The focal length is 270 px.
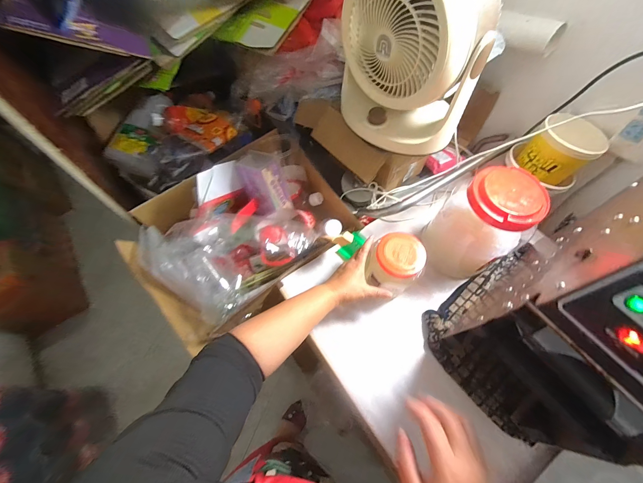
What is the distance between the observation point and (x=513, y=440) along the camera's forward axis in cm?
47.1

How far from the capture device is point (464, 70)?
15.59 inches

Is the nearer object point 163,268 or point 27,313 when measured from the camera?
point 163,268

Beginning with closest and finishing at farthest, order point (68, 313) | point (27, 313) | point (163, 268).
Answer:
point (163, 268) < point (27, 313) < point (68, 313)

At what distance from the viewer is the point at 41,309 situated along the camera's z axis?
4.416 ft

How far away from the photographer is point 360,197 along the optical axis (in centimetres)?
67.5

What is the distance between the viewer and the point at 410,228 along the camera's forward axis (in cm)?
66.0

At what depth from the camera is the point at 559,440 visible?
1.283ft

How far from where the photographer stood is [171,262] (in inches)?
21.00

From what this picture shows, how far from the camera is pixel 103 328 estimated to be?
1359 millimetres

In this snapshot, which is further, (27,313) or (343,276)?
(27,313)

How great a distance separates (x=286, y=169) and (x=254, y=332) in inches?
16.20

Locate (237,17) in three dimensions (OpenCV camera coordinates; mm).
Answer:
(-196, -521, 635)

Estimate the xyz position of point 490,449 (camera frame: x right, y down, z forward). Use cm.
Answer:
(28.9, 35.6, 46.7)

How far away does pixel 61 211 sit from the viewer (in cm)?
146.5

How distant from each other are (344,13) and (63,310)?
1849mm

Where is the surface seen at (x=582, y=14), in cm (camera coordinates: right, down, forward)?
(48.7, -42.3, 50.8)

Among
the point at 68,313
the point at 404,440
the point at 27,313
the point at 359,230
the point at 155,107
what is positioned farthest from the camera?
the point at 68,313

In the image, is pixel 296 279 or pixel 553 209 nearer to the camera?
pixel 296 279

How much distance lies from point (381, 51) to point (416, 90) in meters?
0.080

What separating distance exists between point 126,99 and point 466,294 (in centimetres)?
100.9

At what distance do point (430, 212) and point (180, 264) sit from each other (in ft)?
1.904

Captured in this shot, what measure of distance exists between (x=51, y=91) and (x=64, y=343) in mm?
1177
